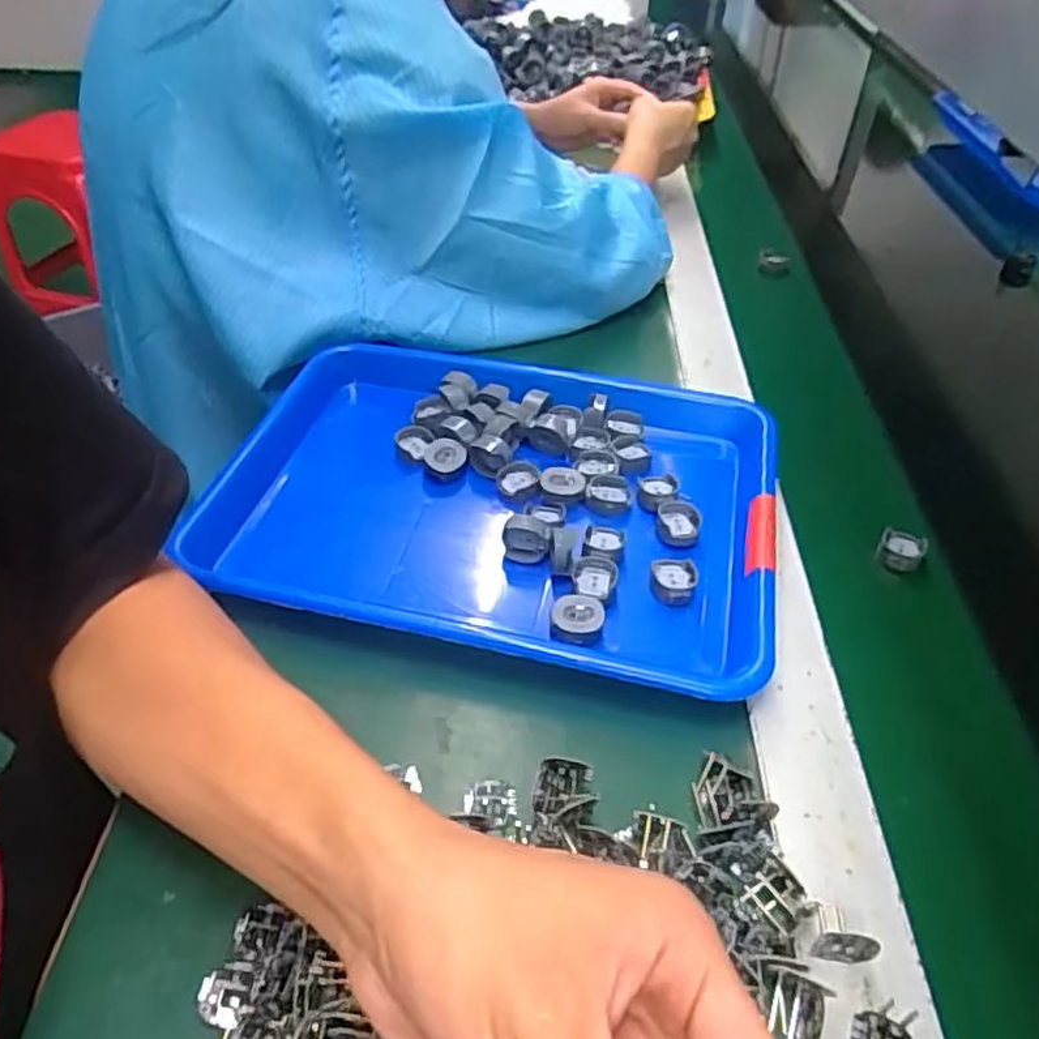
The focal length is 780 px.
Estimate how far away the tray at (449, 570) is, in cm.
49.2
